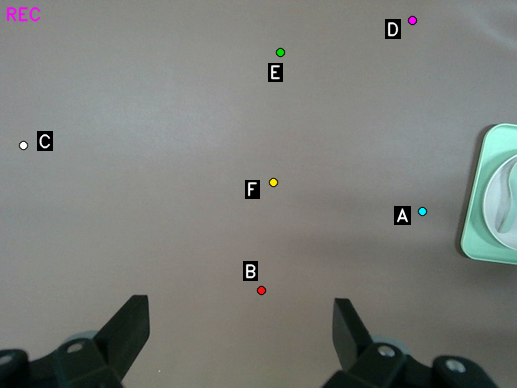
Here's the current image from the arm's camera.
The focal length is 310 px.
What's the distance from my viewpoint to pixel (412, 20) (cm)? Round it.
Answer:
From where the picture was taken, pixel (412, 20) is about 57cm away.
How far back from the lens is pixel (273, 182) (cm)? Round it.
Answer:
Relative to the camera, pixel (273, 182) sits at a depth of 61cm.
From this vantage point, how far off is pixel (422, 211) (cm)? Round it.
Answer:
Pixel (422, 211) has a depth from the camera of 62cm.
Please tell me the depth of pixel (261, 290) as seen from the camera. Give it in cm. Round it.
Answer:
In camera coordinates, pixel (261, 290) has a depth of 63cm.
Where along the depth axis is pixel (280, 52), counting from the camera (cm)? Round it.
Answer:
Pixel (280, 52) is at a depth of 58cm.
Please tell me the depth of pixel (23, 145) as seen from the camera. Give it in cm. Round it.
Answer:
The camera is separated from pixel (23, 145) by 60cm.
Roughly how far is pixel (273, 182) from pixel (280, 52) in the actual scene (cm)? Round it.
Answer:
Taking depth into account, pixel (273, 182) and pixel (280, 52) are 24cm apart.
